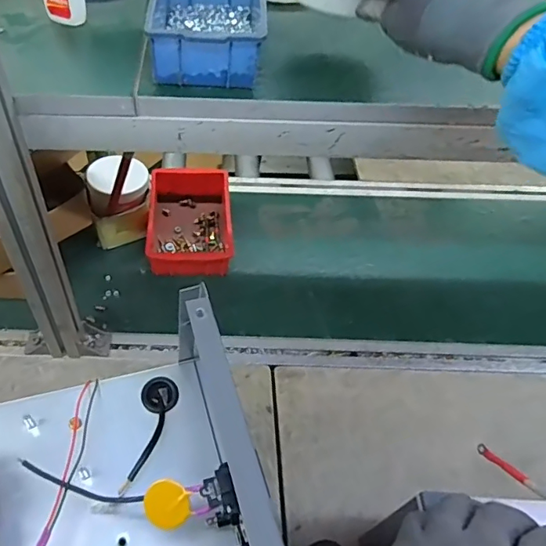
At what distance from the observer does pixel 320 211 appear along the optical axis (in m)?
0.904

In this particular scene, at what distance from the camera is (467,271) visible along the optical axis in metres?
0.859

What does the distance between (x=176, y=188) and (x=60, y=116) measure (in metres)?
0.448

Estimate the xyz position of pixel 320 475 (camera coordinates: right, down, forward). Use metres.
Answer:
(0.053, 0.241, 0.640)

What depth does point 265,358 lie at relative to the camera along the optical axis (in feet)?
2.345

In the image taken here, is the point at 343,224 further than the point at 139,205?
Yes

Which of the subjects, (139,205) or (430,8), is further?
(139,205)

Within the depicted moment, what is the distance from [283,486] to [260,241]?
381 millimetres

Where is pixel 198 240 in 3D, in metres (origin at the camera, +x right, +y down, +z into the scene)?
(-0.124, -0.056, 0.807)

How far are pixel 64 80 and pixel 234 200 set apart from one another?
0.476m

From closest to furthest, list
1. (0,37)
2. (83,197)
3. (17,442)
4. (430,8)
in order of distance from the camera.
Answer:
(430,8) → (17,442) → (0,37) → (83,197)

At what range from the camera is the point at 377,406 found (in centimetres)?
70.7

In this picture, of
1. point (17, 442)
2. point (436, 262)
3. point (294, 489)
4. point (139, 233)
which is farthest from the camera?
point (436, 262)

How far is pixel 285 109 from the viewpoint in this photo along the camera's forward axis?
0.429m

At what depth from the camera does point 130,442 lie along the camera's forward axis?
40.1cm

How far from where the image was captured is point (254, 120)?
0.432m

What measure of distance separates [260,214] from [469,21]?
0.578 m

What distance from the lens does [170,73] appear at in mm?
402

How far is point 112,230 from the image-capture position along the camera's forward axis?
0.753 metres

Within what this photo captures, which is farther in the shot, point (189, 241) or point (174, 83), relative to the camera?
point (189, 241)

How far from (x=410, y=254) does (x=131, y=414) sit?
59.1cm

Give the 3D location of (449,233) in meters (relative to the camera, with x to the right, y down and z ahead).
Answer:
(0.287, -0.070, 0.879)
